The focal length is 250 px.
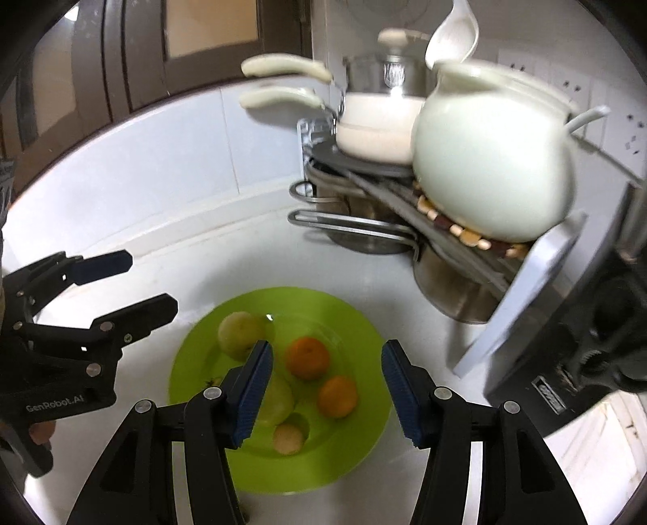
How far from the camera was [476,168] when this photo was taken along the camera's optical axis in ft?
0.418

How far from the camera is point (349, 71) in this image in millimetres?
238

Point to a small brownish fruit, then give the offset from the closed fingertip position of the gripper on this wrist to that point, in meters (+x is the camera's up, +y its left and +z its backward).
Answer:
(288, 439), offset (-0.088, 0.031, -0.031)

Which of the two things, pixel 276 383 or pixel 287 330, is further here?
pixel 287 330

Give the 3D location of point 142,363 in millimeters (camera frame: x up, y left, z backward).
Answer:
(-104, 224, -228)

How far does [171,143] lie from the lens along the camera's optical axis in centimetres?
30.2

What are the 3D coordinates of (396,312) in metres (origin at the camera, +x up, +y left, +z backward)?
(-0.041, -0.081, -0.280)

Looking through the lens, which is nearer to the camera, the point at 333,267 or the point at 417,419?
the point at 417,419

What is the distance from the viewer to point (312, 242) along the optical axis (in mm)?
382

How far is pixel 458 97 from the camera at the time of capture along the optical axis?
11.4 cm

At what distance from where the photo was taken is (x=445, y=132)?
0.440ft

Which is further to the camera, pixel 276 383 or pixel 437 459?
pixel 276 383

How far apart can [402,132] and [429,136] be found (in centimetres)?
10.1

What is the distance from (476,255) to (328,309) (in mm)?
160

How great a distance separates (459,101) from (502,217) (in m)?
0.083

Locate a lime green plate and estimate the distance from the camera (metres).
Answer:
(364, 323), 0.247 metres

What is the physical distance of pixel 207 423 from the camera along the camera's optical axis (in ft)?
0.191

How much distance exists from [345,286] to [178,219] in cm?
31.8

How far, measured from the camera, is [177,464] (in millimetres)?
151
